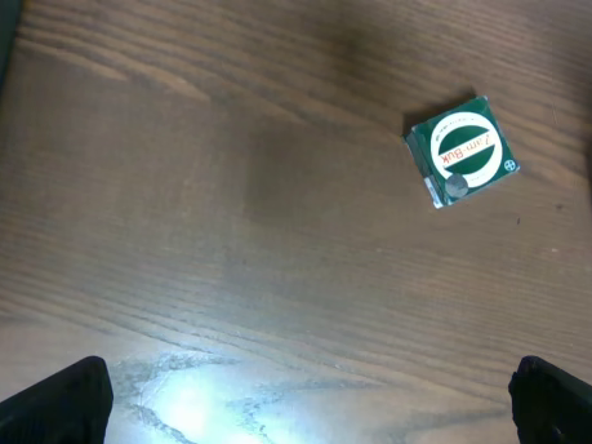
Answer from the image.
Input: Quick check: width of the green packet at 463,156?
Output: 6.6 cm
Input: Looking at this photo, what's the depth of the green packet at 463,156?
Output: 30.6 cm
